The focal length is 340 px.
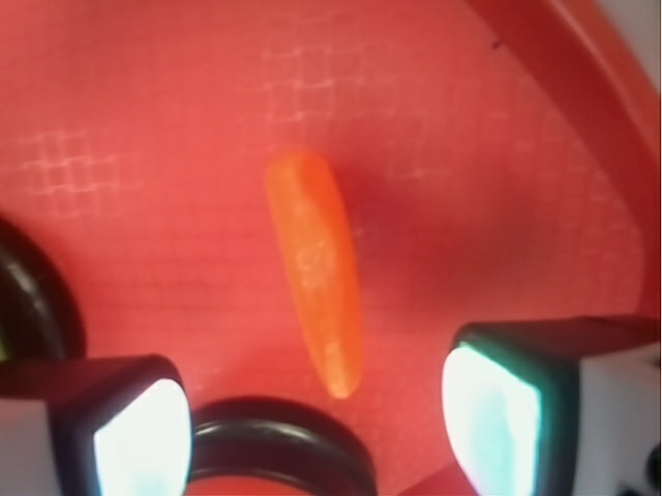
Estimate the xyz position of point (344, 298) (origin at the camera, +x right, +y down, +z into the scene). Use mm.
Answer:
(7, 10, 79)

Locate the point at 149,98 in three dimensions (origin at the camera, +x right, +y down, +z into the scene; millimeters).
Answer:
(-48, -45, 97)

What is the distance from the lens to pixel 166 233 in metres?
0.107

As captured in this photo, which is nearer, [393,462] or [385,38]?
[385,38]

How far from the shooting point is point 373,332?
4.35 inches

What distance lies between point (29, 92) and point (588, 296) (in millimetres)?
190

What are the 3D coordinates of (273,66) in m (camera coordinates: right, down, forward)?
(-0.011, -0.052, 0.093)

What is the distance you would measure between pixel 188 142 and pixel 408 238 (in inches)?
2.81

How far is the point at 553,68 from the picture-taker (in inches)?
3.36

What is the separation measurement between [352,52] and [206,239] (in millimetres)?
69

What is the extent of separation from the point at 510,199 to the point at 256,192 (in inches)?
2.98

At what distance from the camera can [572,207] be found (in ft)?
0.322

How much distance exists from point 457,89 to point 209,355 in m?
0.114

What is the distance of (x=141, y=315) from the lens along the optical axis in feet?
0.374

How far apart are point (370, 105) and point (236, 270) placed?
6.4cm

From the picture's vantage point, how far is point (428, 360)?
4.42 inches

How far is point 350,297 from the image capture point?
8.0cm

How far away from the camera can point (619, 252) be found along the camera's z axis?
0.100m

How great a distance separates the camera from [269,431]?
110 millimetres
